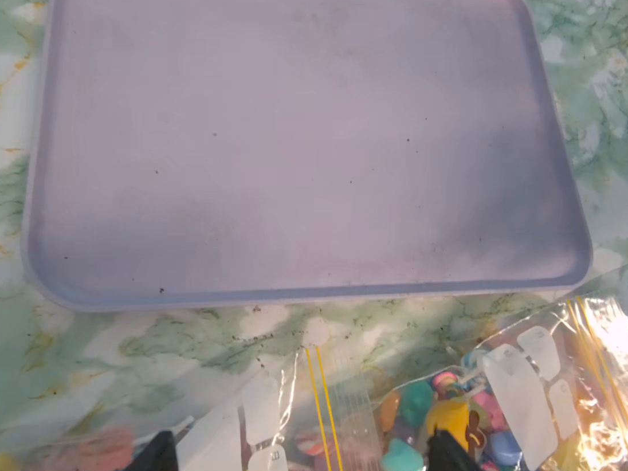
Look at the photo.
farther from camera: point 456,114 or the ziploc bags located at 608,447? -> Point 456,114.
